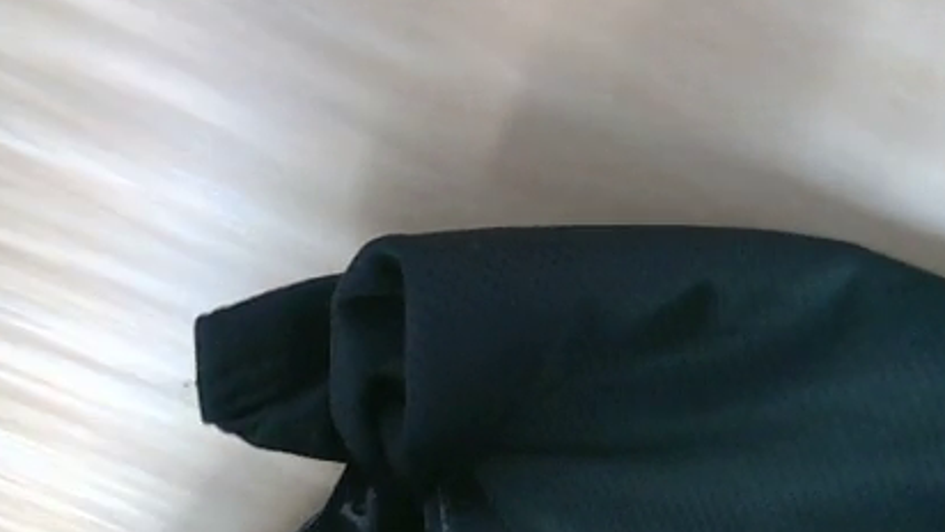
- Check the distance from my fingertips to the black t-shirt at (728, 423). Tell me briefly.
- Roughly 53mm.
